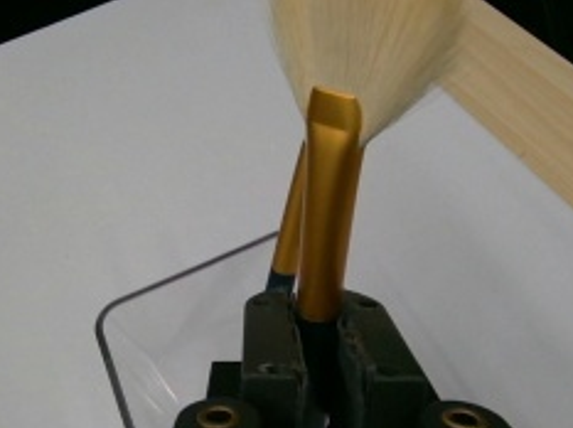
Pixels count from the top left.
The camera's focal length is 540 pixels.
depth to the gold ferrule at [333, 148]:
8.1 cm
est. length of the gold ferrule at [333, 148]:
3.8 cm
